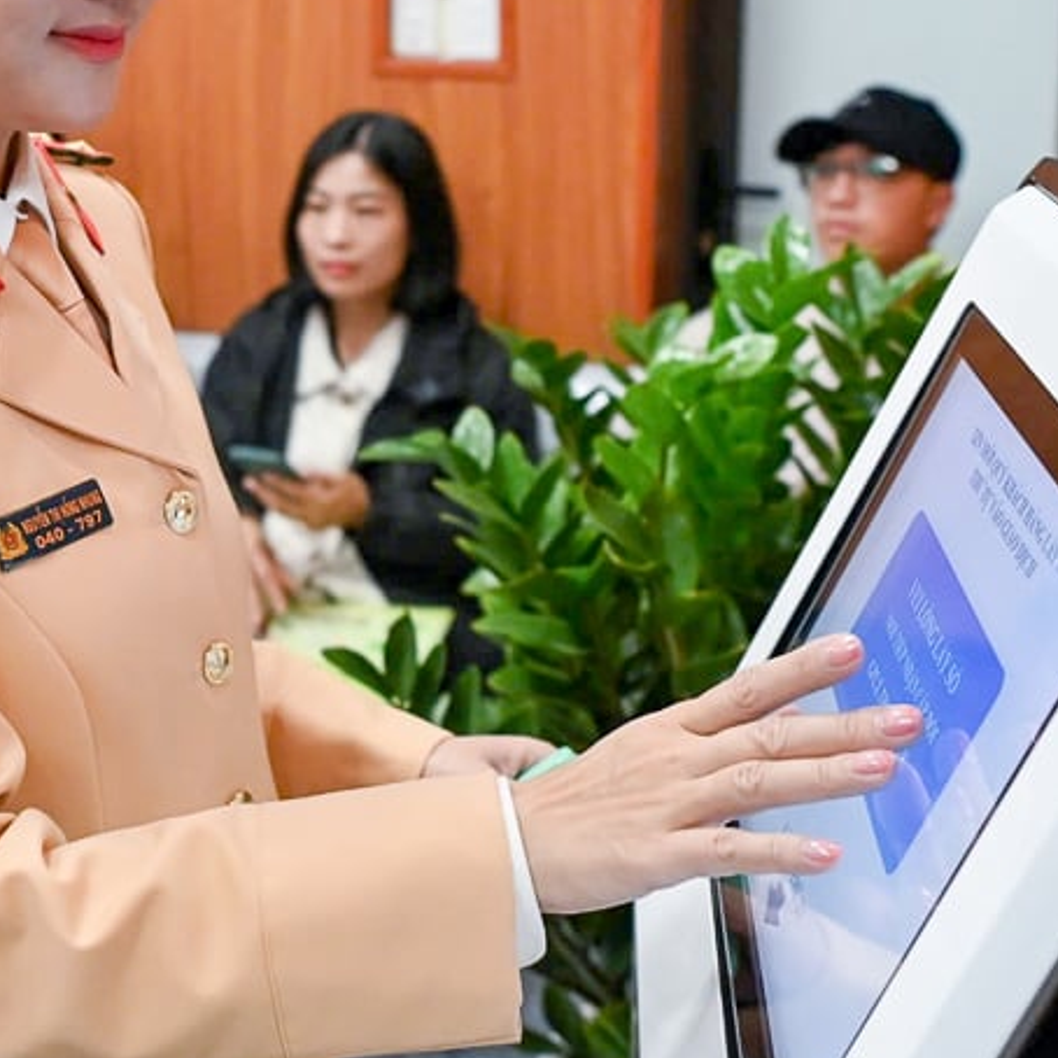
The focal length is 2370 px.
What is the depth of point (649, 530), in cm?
177.2
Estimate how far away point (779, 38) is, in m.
3.286
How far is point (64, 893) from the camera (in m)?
1.254
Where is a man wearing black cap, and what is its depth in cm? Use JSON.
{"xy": [875, 175], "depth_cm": 286.9}
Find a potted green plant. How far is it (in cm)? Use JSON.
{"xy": [653, 546], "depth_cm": 177.3}
